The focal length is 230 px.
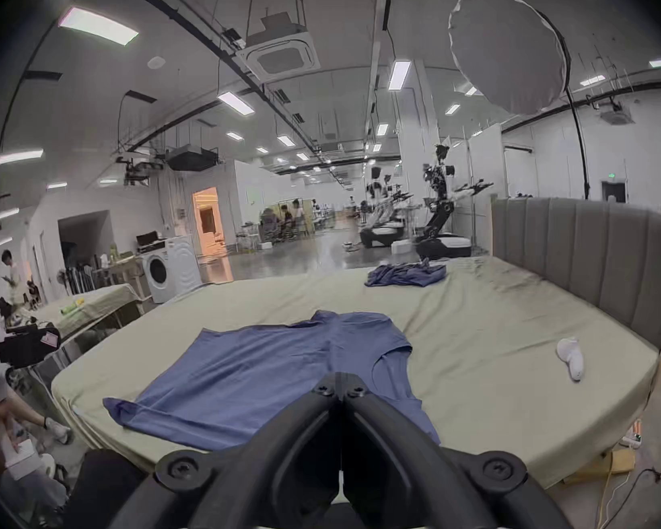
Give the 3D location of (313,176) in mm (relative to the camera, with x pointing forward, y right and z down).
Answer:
(7969, -645, -3194)

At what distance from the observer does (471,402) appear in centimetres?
29.6

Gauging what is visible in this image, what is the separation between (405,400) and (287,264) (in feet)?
13.21

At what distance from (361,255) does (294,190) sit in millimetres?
5114

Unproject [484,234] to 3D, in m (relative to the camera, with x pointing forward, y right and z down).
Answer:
(2.929, 2.309, -0.490)

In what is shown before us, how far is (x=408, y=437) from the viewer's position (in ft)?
0.19

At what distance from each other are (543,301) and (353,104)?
872.8 centimetres

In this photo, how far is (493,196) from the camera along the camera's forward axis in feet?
3.71

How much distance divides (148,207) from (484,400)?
28.611 feet

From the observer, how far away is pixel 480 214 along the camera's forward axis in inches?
115.71

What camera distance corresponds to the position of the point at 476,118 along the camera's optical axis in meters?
6.66

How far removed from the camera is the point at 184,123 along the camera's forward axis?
600.3cm

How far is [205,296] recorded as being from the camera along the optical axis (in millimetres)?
1139

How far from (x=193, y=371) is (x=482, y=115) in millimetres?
10648

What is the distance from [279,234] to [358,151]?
4.36 m

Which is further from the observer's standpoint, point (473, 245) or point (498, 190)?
point (473, 245)

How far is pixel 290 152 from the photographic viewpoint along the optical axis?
7977 millimetres

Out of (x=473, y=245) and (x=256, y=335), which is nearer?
(x=256, y=335)

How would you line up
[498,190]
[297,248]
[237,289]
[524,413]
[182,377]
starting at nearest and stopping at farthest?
[524,413] < [182,377] < [237,289] < [498,190] < [297,248]

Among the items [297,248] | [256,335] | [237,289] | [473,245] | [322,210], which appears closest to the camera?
[256,335]

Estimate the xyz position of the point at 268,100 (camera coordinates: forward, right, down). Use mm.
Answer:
(4372, -1460, -3837)

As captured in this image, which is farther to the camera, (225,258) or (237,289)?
(225,258)

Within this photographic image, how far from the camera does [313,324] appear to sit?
0.66m
